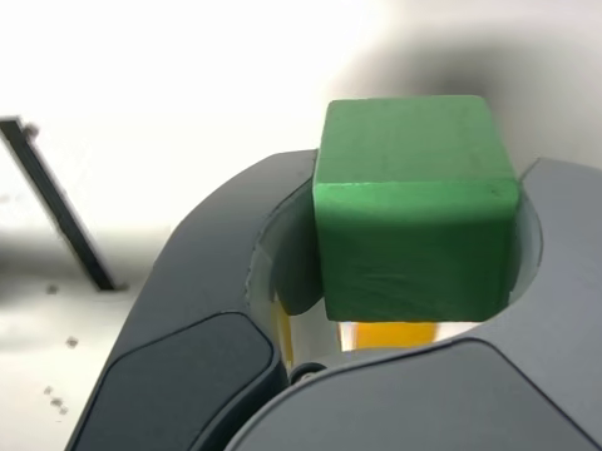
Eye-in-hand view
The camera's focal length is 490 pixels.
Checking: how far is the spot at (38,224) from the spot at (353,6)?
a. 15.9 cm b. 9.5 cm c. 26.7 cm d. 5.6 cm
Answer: c
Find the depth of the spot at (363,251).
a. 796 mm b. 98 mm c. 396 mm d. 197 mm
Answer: b
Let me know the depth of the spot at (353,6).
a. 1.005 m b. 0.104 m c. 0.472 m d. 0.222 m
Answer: d
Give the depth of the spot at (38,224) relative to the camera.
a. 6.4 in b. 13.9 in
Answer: b
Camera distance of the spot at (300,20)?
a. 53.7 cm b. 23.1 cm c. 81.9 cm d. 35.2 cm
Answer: b
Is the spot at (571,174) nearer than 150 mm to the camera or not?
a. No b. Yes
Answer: b
